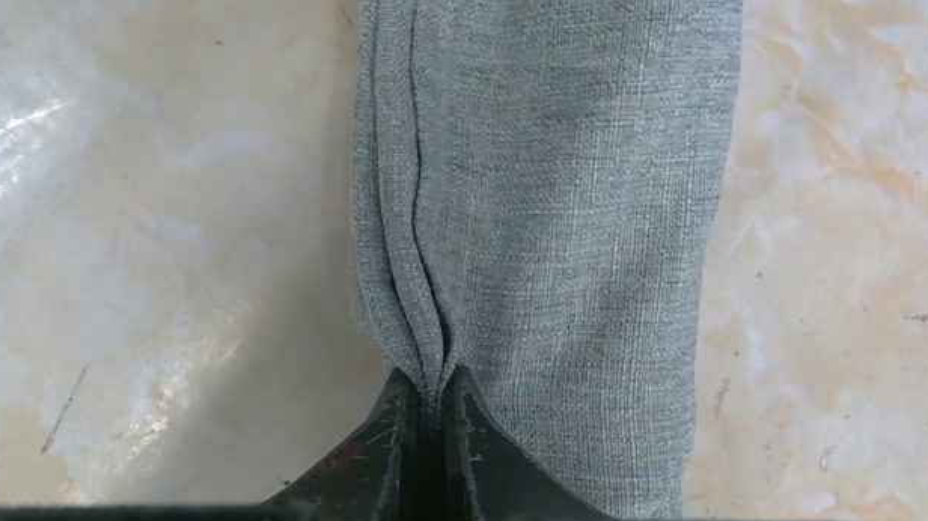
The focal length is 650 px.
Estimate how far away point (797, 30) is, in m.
0.180
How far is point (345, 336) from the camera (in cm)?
15.0
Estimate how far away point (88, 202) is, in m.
0.137
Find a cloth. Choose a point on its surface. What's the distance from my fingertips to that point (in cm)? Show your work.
Where the fingertips would meet: at (436, 382), depth ≈ 14.9 cm
Cloth: at (553, 32), depth ≈ 14.0 cm
Ahead = object depth - fingertip depth = 14.0 - 14.9 = -0.9 cm
Right of the fingertips ≈ 2.5 cm
Down from the fingertips ≈ -7.7 cm
Total distance = sqrt(ahead^2 + right^2 + down^2) = sqrt((-0.9)^2 + 2.5^2 + (-7.7)^2) = 8.1 cm
